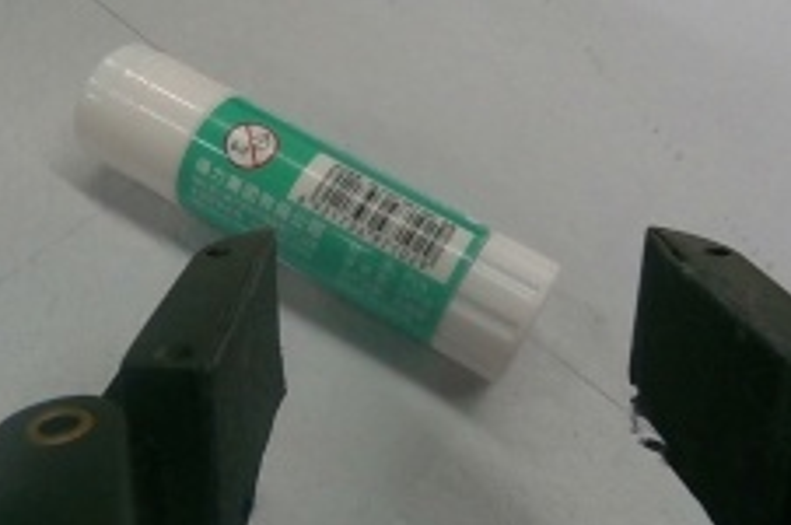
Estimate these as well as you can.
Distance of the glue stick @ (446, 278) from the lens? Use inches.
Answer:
5.2
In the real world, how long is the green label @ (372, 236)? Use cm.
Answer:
5.6
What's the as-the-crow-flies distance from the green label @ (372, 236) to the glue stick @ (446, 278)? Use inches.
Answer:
0.6
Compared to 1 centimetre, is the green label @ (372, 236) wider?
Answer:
yes
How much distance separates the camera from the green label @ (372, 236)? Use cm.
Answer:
13.6
